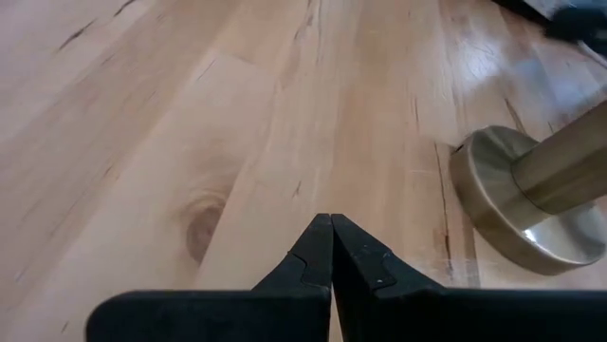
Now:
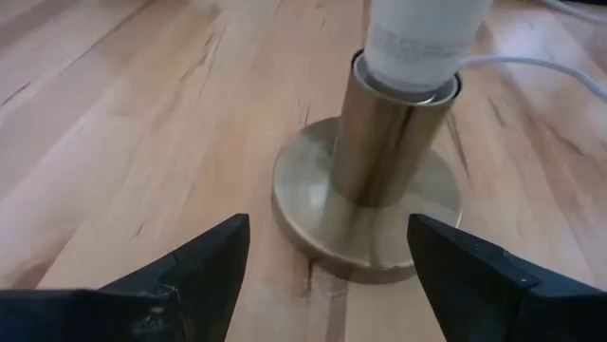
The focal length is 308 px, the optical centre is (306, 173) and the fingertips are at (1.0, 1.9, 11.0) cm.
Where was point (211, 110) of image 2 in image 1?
[332, 77]
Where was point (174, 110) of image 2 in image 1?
[297, 69]
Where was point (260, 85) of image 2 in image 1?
[370, 63]
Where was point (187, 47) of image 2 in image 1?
[292, 2]
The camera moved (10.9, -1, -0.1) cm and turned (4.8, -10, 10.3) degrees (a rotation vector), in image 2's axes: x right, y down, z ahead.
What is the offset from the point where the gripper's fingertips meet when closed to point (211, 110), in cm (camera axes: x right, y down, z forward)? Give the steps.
In image 1: (332, 77)
Lens distortion: small
Corrected for the turn = (332, 77) rotated by (-4.8, 10, -10.3) degrees = (370, 95)
Parallax in x = 370 - 211 = 159 px
Pixels from centre = 370 - 306 = 64 px
Depth = (focal length * move right - pixels from centre * move ahead) / parallax = (308 * 10.9 - 64 * (-0.1)) / 159 = (3357.2 - (-6.4)) / 159 = 3363.6 / 159 = 21.2 cm
Right of the camera = (x - centre x) * depth / focal length = (211 - 306) * 21.2 / 308 = -6.5 cm
Down from the camera = (y - centre y) * depth / focal length = (110 - 173) * 21.2 / 308 = -4.3 cm
From the fingertips = (right, down, depth) - fingertips = (-6.5, -4.3, 21.2) - (1.0, 1.9, 11.0) = (-7.5, -6.2, 10.2) cm
Would closing now pinch that exact spot? no
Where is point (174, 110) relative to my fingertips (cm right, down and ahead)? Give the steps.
In image 1: (297, 69)
Lens distortion: small
Corrected for the turn = (297, 69) rotated by (-4.8, 10, -10.3) degrees = (334, 95)
Parallax in x = 334 - 174 = 160 px
Pixels from centre = 334 - 306 = 28 px
Depth = (focal length * move right - pixels from centre * move ahead) / parallax = (308 * 10.9 - 28 * (-0.1)) / 160 = (3357.2 - (-2.8)) / 160 = 3360 / 160 = 21.0 cm
Right of the camera = (x - centre x) * depth / focal length = (174 - 306) * 21.0 / 308 = -9.0 cm
Down from the camera = (y - centre y) * depth / focal length = (110 - 173) * 21.0 / 308 = -4.3 cm
From the fingertips = (right, down, depth) - fingertips = (-9.0, -4.3, 21.0) - (1.0, 1.9, 11.0) = (-10.0, -6.2, 10.0) cm
Would closing now pinch that exact spot? no
